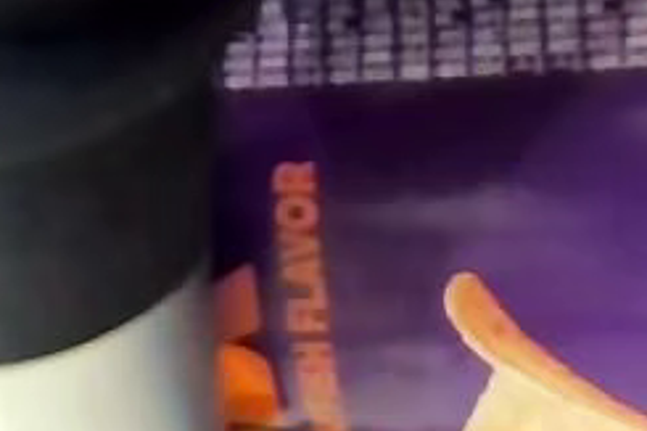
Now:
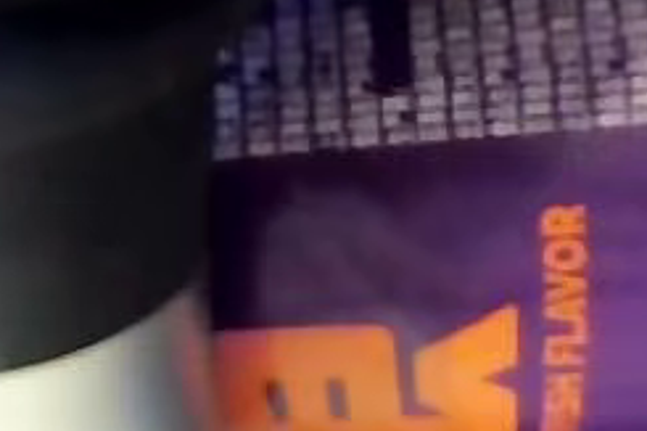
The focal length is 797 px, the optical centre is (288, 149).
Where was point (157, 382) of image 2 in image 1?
on the gripper
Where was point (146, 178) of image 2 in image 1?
on the gripper
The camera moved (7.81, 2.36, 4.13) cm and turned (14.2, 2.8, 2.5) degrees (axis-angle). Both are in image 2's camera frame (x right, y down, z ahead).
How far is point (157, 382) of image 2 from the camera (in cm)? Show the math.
Same point in image 1: it moves with the camera, so can't triangulate
Estimated depth ~ 6.6 cm
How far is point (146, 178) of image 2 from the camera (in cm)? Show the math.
Same point in image 1: it moves with the camera, so can't triangulate
Estimated depth ~ 5.7 cm
